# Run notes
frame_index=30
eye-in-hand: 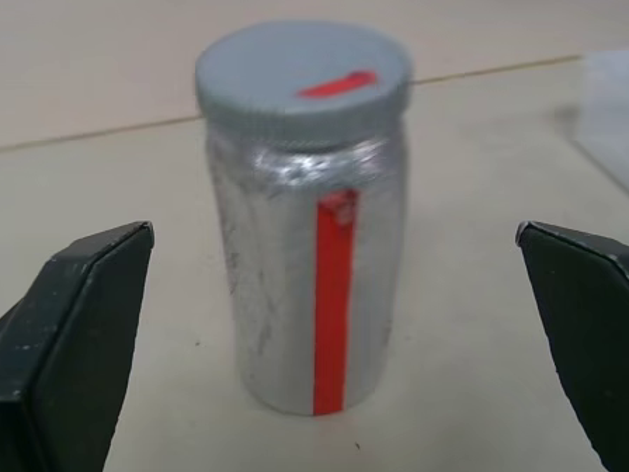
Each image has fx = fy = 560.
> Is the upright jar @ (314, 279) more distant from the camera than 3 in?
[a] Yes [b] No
[a] Yes
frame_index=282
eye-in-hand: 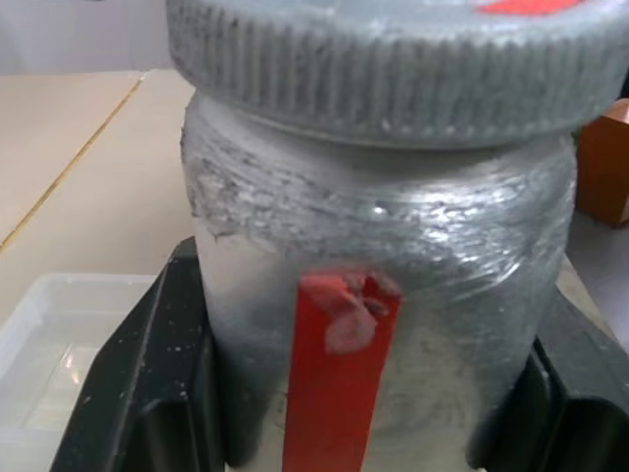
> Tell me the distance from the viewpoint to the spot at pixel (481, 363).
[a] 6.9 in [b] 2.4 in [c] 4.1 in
[b] 2.4 in
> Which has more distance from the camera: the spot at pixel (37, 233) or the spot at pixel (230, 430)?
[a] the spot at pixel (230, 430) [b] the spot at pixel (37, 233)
[b] the spot at pixel (37, 233)
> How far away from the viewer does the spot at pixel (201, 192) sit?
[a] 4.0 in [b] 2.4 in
[b] 2.4 in
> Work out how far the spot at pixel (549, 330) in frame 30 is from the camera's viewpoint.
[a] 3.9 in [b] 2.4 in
[a] 3.9 in
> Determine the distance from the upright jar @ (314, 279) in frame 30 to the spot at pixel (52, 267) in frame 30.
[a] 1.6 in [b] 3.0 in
[b] 3.0 in
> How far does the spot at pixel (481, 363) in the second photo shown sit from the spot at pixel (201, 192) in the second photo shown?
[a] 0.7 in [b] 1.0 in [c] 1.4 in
[c] 1.4 in
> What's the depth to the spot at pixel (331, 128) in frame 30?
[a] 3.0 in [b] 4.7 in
[b] 4.7 in
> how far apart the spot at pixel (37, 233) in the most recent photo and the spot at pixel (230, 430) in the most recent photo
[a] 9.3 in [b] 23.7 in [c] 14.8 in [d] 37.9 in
[c] 14.8 in
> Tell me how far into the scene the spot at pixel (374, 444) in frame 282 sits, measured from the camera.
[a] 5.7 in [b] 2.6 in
[b] 2.6 in
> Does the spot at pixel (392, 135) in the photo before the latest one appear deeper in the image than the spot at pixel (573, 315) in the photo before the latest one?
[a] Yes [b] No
[a] Yes
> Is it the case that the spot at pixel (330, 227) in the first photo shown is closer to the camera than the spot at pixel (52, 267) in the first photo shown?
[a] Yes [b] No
[b] No
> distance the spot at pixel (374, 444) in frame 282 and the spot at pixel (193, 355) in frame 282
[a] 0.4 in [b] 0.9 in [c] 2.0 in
[b] 0.9 in
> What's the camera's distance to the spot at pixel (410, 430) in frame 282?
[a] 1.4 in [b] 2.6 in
[b] 2.6 in
